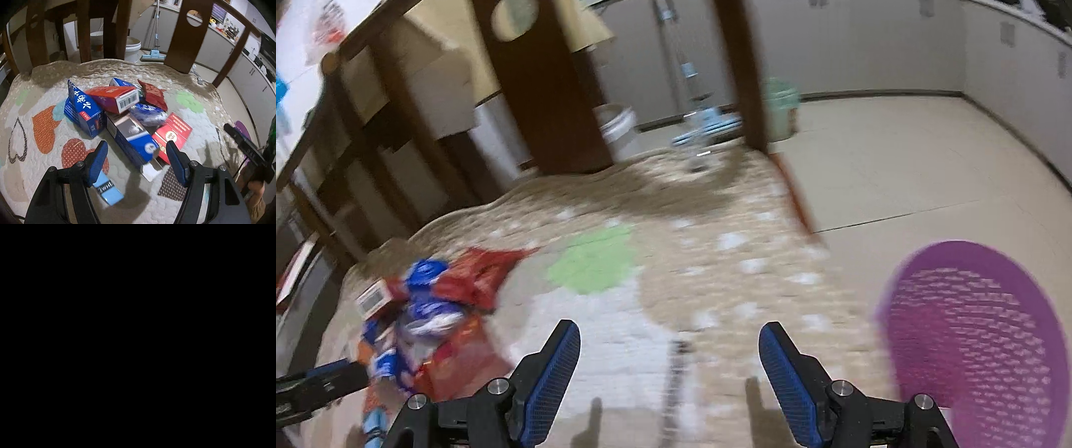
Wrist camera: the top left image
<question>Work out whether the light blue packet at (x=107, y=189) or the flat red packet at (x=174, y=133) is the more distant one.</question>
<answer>The flat red packet.</answer>
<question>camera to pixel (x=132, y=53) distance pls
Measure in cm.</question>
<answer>72.7 centimeters.</answer>
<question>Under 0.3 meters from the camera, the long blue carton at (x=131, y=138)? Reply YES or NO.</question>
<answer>YES.</answer>
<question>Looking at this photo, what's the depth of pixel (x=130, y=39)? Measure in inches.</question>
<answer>30.5 inches.</answer>
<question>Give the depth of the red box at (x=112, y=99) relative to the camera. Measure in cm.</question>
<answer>12.4 centimeters.</answer>
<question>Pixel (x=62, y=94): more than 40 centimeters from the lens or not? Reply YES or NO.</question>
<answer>NO.</answer>
